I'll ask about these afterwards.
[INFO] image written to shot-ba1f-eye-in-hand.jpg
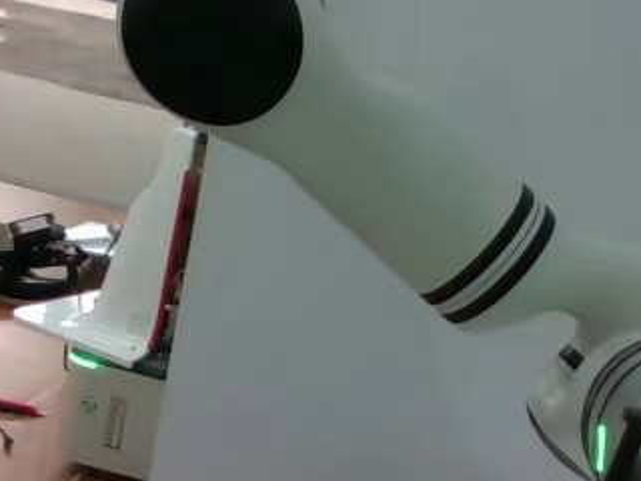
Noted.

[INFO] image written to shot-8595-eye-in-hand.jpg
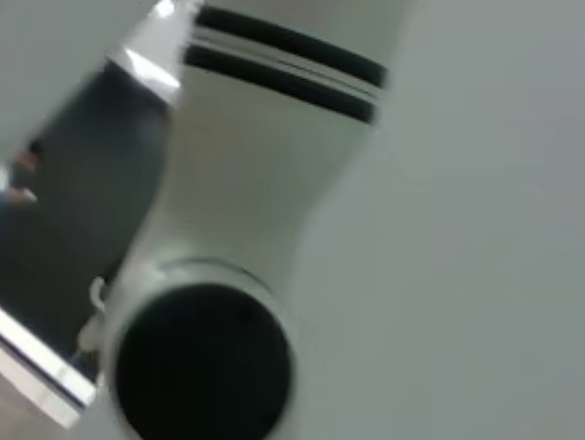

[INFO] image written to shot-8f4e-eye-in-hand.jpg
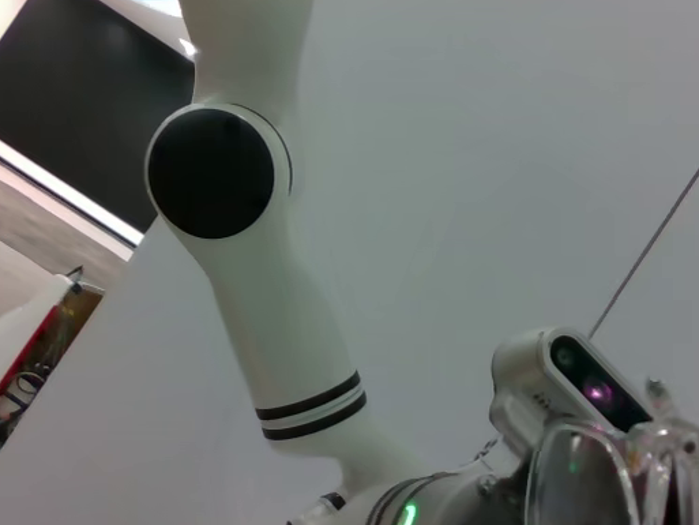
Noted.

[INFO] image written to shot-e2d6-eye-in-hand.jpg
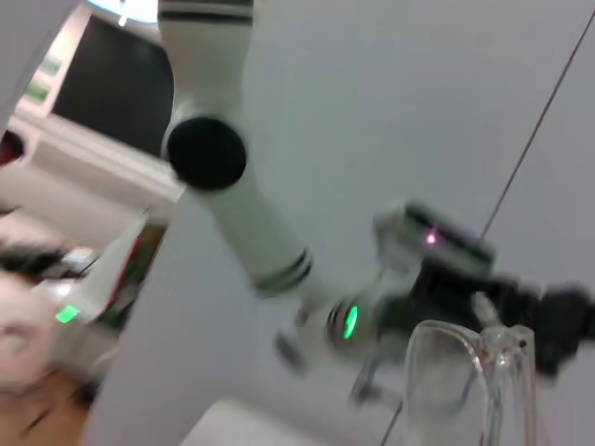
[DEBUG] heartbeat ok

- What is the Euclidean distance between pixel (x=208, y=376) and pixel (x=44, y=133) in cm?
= 517.6
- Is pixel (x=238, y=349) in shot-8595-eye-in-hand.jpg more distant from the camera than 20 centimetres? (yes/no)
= yes
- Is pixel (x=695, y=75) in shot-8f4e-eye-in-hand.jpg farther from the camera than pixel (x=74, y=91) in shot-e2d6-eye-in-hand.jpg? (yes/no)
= no
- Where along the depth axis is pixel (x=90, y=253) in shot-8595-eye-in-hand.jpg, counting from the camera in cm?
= 516.4
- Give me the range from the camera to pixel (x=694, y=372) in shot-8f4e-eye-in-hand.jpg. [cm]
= 70.6
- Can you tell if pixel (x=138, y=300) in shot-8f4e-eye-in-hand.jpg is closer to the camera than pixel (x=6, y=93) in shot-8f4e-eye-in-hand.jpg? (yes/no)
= yes
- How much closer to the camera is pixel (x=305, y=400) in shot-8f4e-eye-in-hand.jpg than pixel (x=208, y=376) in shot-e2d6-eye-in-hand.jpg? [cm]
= 30.3
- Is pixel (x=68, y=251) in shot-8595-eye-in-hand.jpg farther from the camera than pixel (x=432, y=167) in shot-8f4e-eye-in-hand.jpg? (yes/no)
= yes
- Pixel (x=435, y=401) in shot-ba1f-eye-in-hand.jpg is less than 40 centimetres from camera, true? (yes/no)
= no
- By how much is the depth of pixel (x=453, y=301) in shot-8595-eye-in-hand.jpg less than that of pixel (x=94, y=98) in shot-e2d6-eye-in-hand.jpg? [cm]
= 449.5
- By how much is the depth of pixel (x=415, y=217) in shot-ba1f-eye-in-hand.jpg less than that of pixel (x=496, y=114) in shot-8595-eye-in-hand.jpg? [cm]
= 33.1
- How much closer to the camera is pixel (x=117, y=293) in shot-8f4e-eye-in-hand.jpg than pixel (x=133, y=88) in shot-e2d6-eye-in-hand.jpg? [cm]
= 446.3
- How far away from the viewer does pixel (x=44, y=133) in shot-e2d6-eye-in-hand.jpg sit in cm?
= 528.1
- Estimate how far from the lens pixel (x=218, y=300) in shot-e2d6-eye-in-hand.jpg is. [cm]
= 75.0
